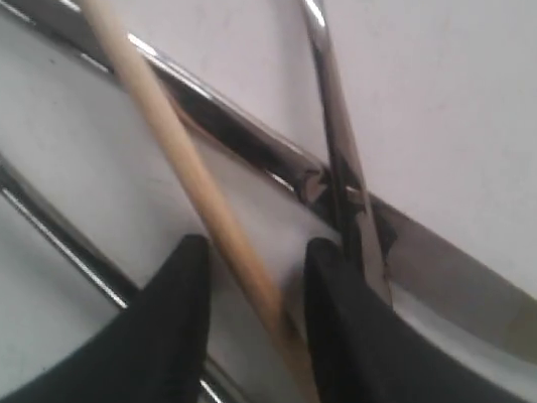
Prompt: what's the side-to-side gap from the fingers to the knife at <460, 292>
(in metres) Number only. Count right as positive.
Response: 0.052

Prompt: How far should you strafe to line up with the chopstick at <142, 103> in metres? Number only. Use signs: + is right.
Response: -0.026

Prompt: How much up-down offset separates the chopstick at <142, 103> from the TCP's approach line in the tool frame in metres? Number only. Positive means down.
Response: -0.047

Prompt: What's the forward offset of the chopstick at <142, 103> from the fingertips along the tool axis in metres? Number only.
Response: 0.011

